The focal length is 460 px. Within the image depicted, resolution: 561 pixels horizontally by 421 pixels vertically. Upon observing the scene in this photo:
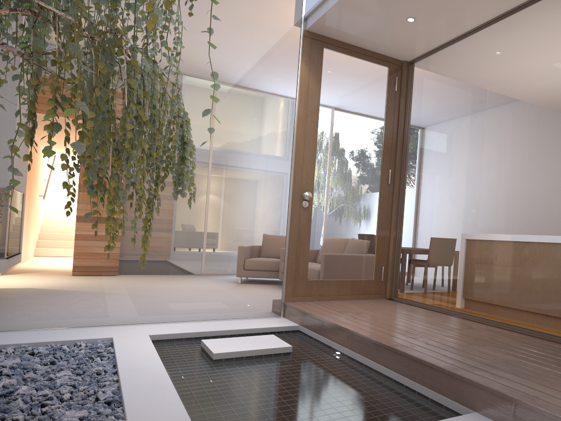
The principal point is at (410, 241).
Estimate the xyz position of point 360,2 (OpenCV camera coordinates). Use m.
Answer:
(-0.43, -1.88, 3.62)

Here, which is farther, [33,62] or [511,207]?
[511,207]

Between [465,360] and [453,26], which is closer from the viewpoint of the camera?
[465,360]

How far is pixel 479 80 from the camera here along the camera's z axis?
3870mm

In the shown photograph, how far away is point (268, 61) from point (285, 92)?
291 millimetres

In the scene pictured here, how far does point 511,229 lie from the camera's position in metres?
3.48

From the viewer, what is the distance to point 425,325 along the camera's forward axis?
337 cm

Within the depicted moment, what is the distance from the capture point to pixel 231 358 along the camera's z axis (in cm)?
289

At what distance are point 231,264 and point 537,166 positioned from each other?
2.59 metres

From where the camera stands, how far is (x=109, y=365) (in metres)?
2.56

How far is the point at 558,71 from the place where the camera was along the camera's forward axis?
10.5 feet

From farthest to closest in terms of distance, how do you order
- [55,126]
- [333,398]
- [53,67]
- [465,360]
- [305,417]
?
1. [53,67]
2. [465,360]
3. [333,398]
4. [305,417]
5. [55,126]

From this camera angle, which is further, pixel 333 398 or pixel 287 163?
pixel 287 163

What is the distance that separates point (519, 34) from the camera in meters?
3.53

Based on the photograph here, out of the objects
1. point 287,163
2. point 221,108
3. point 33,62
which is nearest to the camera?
point 33,62

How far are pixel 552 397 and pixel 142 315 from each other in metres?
3.11

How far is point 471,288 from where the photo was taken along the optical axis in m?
3.81

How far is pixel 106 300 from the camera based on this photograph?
3399 millimetres

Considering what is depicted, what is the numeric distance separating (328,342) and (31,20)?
2.50 metres

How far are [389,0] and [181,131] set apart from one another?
2.38m

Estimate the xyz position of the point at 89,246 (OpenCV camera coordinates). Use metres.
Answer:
(-2.32, 0.04, 3.33)

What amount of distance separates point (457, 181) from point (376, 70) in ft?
5.00

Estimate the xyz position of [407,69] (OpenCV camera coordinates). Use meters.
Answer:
(-0.06, -1.77, 4.75)
